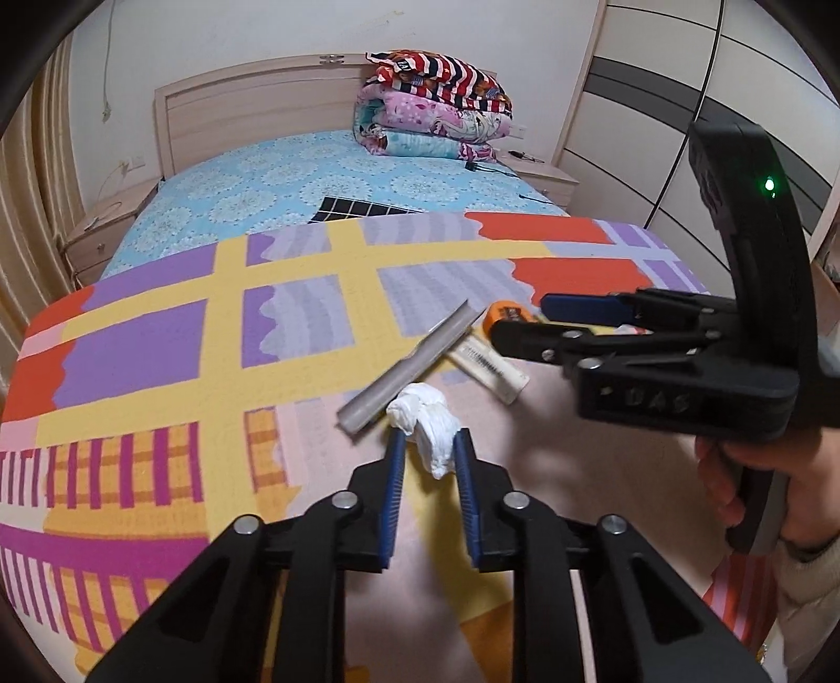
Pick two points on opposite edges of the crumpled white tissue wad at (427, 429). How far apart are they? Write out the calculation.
Physical span ≈ 2.0 cm
Opposite edges: (413, 441), (450, 412)
Span in the image = √((450 - 413)² + (441 - 412)²) = 47 px
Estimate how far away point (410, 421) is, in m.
0.126
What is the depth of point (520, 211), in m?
0.963
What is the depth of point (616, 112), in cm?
126.7
